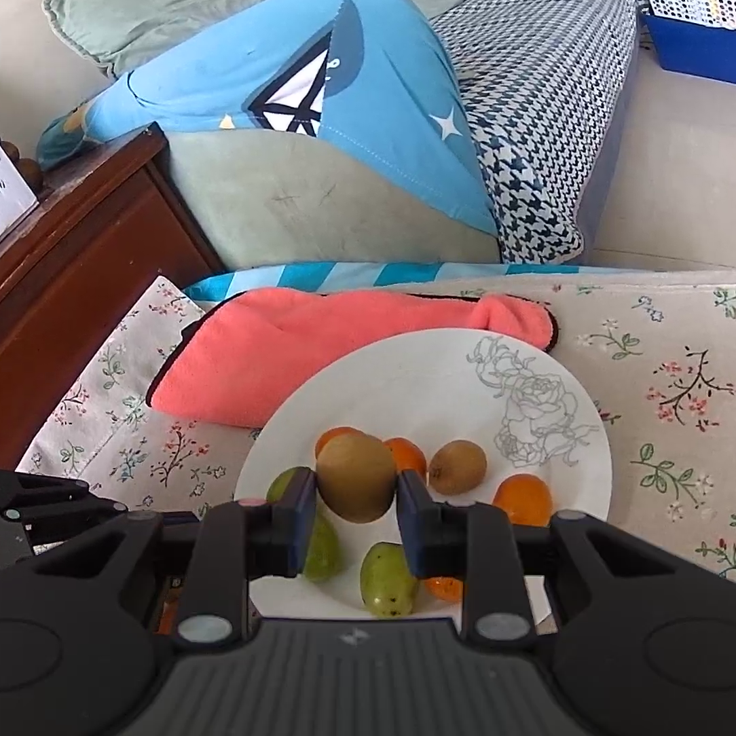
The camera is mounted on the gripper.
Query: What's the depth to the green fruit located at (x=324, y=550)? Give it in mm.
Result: 232 mm
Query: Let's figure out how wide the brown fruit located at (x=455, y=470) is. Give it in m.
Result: 0.03 m
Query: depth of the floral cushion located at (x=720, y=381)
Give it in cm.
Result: 23 cm
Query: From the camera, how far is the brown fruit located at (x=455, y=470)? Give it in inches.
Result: 9 in
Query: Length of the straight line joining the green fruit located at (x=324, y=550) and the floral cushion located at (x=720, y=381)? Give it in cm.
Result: 23 cm
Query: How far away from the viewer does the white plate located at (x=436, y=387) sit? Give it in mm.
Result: 300 mm
